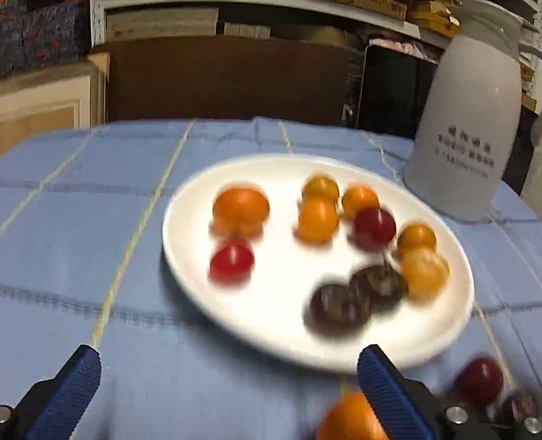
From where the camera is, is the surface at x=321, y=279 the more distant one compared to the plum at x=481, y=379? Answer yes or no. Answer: Yes.
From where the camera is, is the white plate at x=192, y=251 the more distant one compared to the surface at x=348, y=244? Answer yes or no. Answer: No.
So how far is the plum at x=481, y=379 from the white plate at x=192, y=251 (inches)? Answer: 8.7
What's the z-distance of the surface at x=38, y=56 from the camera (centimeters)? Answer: 87.0
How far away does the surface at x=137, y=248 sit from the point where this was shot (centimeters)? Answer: 24.6
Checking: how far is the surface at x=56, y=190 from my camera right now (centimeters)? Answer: 30.8
